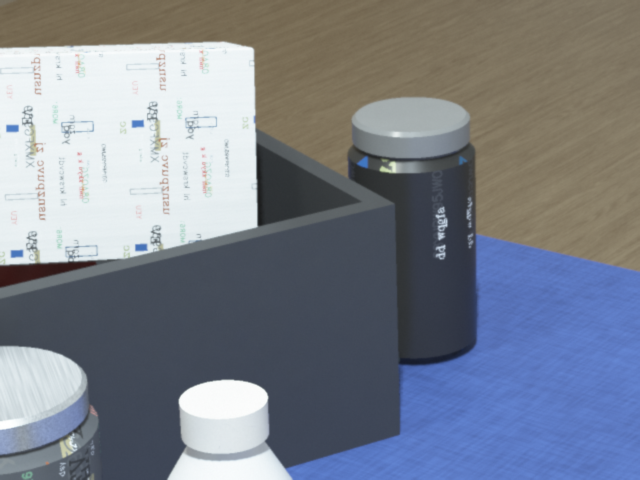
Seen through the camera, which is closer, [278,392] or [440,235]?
[278,392]

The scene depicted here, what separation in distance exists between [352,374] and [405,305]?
9.3 centimetres

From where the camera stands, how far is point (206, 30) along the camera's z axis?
4.561 meters

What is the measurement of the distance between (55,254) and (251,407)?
1.039ft

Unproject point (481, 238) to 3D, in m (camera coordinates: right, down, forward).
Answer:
(0.095, -0.001, 1.333)

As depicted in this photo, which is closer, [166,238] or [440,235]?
[166,238]

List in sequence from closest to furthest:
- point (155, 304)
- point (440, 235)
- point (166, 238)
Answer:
point (155, 304), point (166, 238), point (440, 235)

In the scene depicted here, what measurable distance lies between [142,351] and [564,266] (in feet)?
1.177

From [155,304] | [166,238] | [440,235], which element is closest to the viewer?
[155,304]

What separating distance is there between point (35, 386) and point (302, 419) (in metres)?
0.189

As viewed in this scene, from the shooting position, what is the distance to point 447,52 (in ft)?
14.315

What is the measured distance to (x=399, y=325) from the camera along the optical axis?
1159 millimetres

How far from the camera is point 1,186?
1.046 m

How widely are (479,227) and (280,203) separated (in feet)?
7.799

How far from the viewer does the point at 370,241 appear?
3.450 feet

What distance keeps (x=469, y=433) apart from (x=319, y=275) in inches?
4.67

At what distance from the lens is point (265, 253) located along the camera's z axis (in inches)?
40.31

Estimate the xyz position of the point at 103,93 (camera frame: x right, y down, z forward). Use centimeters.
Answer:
(-10.1, -6.8, 105.2)

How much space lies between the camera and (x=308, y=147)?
3.871 m

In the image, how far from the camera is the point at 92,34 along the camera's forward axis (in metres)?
4.562

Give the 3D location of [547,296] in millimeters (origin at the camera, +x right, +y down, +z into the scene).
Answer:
(126, 31, 1249)

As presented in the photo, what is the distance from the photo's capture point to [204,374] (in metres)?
1.027
